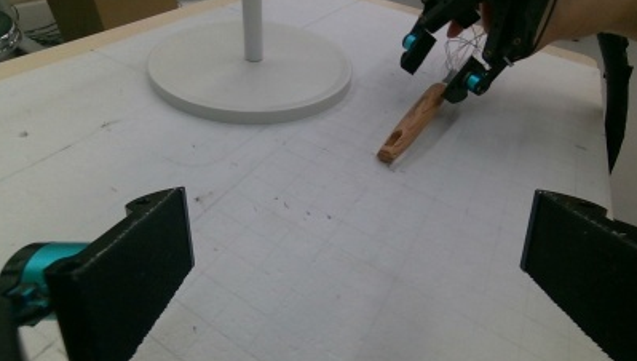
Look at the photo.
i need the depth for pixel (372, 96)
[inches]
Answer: It's about 14.3 inches away.
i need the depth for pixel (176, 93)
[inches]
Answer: It's about 12.2 inches away.
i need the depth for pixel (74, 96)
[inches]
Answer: It's about 12.2 inches away.
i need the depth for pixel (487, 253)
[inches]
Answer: It's about 8.9 inches away.
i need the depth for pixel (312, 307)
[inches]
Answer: It's about 7.4 inches away.
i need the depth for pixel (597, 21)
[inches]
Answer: It's about 11.5 inches away.
